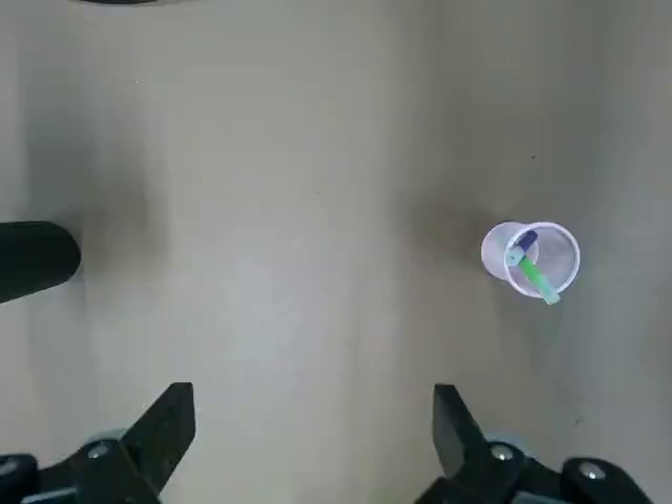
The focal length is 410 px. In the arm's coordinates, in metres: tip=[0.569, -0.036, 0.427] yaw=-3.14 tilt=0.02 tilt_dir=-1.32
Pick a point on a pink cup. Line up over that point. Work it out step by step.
Pink cup: at (530, 260)
Going straight down, the gripper lands at: (338, 260)
Offset right in the image ≈ 0.239 m
Offset up in the image ≈ 0.008 m
Image right, in the arm's axes = (cos(yaw), sin(yaw)) = (cos(-3.14), sin(-3.14)) = (-1.000, -0.002)
Image up, in the arm's axes = (-sin(yaw), cos(yaw)) = (0.002, -1.000)
Move = offset right * image right + offset up * image up = 0.239 * (-1.000, -0.002) + 0.008 * (0.002, -1.000) = (-0.239, -0.008) m
New position = tip + move = (0.569, -0.036) + (-0.239, -0.008) = (0.330, -0.044) m
Length of the move = sqrt((-0.239)^2 + (-0.008)^2) = 0.239 m
Lined up to begin with (within 0.02 m)? 0.239 >= 0.02, so no
